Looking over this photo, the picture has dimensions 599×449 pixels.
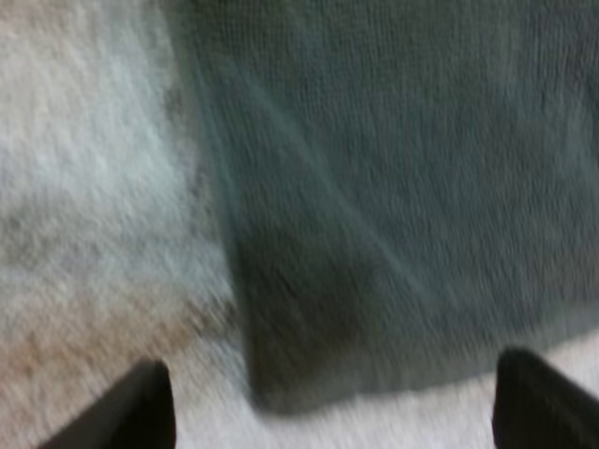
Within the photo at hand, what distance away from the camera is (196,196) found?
15.4 centimetres

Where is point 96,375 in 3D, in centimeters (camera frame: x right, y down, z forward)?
(-5.6, 3.7, 15.0)

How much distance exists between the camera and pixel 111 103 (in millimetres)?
142

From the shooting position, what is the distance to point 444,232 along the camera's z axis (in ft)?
0.627

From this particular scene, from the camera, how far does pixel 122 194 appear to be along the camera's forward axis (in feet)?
0.478

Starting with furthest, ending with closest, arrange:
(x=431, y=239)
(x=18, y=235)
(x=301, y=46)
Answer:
1. (x=431, y=239)
2. (x=301, y=46)
3. (x=18, y=235)

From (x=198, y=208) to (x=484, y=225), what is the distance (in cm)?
10.0

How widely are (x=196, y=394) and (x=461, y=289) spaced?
0.096m

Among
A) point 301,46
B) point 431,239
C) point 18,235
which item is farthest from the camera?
point 431,239

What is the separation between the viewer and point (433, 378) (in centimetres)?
19.8

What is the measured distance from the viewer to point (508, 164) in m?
0.199

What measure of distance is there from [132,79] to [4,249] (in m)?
0.052

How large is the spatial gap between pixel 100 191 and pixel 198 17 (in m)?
0.051

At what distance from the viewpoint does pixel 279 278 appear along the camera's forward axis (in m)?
0.167

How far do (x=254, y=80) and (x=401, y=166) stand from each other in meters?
0.055

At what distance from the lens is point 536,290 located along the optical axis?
0.699 ft

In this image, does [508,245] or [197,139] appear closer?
[197,139]

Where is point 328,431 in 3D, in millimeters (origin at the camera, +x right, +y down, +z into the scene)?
(5, 63, 183)

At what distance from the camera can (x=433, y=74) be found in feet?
0.595

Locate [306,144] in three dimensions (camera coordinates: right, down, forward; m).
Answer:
(-0.002, -0.026, 0.166)

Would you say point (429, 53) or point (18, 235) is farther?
point (429, 53)

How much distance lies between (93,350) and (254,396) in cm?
4.8

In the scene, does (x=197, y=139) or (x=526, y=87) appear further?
(x=526, y=87)
